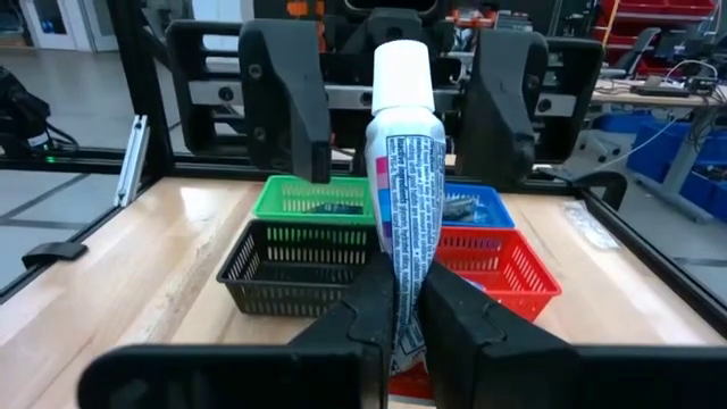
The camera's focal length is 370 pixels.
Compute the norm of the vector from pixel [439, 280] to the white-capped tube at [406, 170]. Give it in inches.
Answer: 1.1 inches
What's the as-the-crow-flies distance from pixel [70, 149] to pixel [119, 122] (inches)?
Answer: 108.9 inches
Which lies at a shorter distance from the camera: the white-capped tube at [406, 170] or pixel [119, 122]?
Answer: the white-capped tube at [406, 170]
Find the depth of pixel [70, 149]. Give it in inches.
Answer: 26.2 inches
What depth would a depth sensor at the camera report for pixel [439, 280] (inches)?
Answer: 3.4 inches
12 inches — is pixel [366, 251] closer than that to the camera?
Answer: no
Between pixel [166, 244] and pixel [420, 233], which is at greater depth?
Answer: pixel [166, 244]
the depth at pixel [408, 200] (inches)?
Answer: 3.7 inches
